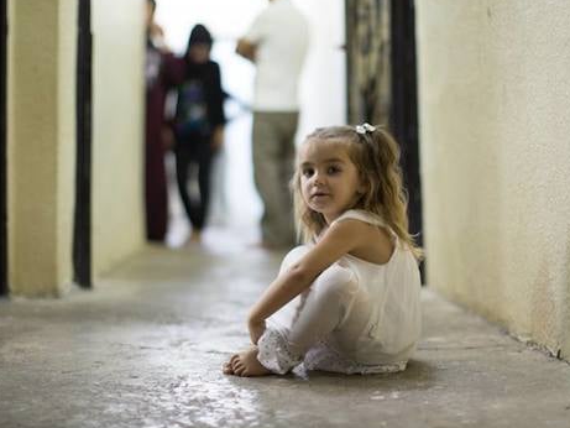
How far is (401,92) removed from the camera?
4662 millimetres

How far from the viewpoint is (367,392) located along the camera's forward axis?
239cm

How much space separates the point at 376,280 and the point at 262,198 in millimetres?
4014

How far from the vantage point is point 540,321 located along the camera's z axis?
9.50 feet

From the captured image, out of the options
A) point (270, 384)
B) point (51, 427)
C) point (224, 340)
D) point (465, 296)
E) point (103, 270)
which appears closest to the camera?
point (51, 427)

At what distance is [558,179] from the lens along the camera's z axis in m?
2.68

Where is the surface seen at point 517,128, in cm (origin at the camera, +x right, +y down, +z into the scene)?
(71, -26, 304)

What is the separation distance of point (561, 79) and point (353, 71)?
3.14 metres

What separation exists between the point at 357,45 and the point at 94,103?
5.65 feet

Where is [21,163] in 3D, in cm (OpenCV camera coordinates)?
(-105, -20, 401)

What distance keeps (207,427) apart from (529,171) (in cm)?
136

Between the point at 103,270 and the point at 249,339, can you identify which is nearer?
the point at 249,339

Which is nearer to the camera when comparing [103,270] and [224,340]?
[224,340]

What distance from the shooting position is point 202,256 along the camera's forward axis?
632 centimetres

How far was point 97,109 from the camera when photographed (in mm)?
4873

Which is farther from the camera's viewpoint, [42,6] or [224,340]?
[42,6]

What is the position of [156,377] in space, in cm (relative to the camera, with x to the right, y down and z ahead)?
(-33, 42, 258)

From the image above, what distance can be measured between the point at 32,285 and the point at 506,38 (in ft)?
7.00

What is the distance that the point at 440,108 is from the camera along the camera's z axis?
4155 millimetres

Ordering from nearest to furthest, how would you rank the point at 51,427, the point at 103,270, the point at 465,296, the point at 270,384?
1. the point at 51,427
2. the point at 270,384
3. the point at 465,296
4. the point at 103,270

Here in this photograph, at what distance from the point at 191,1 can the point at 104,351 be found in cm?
913

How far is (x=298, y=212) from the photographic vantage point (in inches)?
115

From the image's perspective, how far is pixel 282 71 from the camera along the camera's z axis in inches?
254
